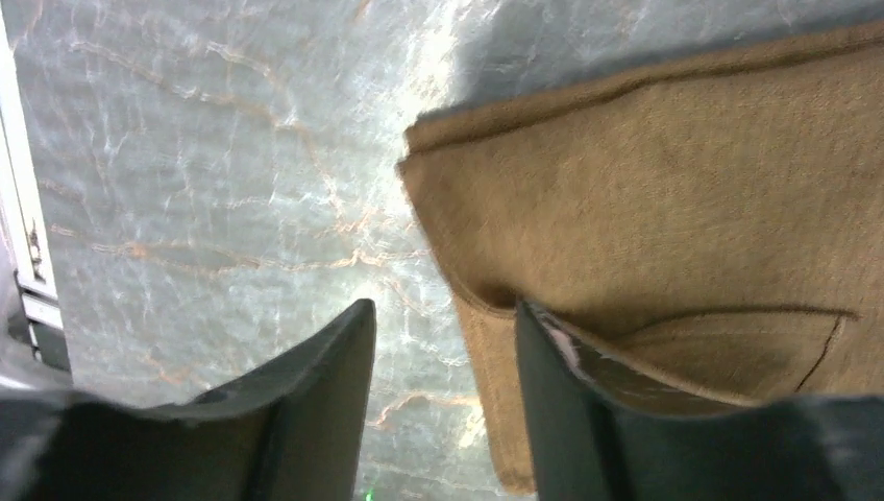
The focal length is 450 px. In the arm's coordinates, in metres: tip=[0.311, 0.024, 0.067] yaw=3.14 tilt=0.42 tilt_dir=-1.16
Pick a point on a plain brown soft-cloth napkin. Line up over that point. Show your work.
Plain brown soft-cloth napkin: pixel (655, 197)
Spot straight below the gripper: (462, 248)
Gap right in the image ~ 0.073 m
Gap up in the image ~ 0.023 m
Image right, in the arm's axes = (cos(yaw), sin(yaw)) = (cos(3.14), sin(3.14)) = (-1.000, 0.002)
Image up, in the arm's axes = (-sin(yaw), cos(yaw)) = (-0.002, -1.000)
Move = gap right * image right + gap up * image up = 0.073 * (-1.000, 0.002) + 0.023 * (-0.002, -1.000) = (-0.073, -0.023) m
New position = tip + move = (0.311, 0.024) + (-0.073, -0.023) = (0.238, 0.001) m
Distance to move = sqrt((-0.073)**2 + (-0.023)**2) = 0.077 m
Lined up to begin with (within 0.02 m)? 0.077 >= 0.02, so no
